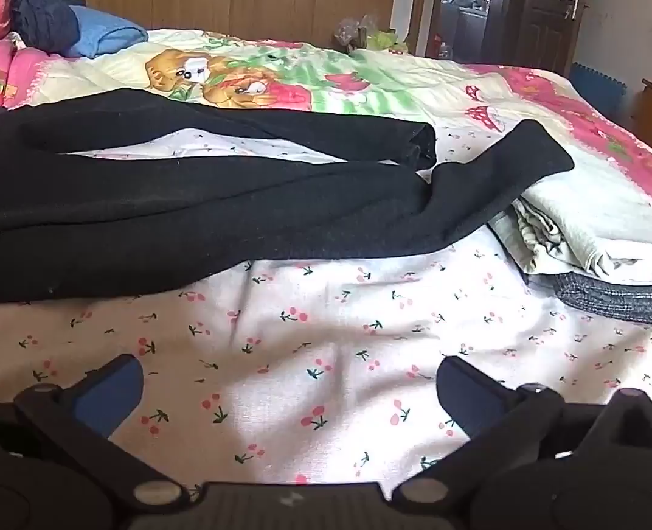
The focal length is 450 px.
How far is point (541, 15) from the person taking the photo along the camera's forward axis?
7.585 ft

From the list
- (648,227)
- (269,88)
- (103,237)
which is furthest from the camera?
(269,88)

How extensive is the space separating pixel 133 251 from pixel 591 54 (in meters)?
2.767

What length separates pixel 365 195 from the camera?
411mm

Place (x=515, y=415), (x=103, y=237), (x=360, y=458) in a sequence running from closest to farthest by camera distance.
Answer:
(x=515, y=415) < (x=360, y=458) < (x=103, y=237)

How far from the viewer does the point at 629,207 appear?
16.39 inches

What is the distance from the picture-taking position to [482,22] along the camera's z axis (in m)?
3.415

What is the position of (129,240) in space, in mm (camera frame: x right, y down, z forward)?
(-143, -18, 309)

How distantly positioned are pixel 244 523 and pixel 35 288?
0.284 m

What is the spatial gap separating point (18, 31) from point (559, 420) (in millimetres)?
1223

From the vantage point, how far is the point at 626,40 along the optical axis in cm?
181.8

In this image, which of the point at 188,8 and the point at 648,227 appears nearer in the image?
the point at 648,227

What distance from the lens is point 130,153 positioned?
0.449 meters

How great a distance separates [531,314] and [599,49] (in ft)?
8.326

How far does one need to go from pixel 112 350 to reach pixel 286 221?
177 millimetres

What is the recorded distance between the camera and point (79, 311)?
272 mm

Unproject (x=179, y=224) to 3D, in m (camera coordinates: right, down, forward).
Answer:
(-0.112, -0.031, 0.333)

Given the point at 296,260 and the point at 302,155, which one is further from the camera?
the point at 302,155

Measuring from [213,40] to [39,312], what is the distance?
3.430 ft

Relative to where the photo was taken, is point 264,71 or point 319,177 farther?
point 264,71

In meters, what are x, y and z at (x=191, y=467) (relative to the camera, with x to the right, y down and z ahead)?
(-0.059, 0.092, 0.182)

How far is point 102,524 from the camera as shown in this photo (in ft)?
0.149

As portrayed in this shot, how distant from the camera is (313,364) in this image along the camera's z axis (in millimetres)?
245
